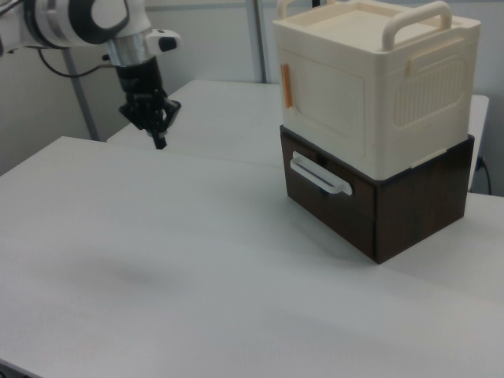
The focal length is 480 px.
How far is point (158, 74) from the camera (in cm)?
87.4
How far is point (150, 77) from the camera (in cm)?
85.5
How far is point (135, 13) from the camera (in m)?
0.80
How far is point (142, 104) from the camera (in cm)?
90.2
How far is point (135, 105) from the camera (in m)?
0.90
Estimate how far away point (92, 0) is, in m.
0.70
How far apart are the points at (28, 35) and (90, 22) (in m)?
0.12
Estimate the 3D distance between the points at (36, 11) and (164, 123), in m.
0.28
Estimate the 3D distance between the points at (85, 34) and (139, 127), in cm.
24.6
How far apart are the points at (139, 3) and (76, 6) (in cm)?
13.2
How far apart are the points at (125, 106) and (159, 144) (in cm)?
9.7
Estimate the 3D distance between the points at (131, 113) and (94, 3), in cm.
25.7
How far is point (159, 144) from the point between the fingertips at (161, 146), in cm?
1.6
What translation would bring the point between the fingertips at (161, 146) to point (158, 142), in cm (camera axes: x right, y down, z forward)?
-0.3, -0.6, -1.7
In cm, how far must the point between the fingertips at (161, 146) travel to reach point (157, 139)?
2.4
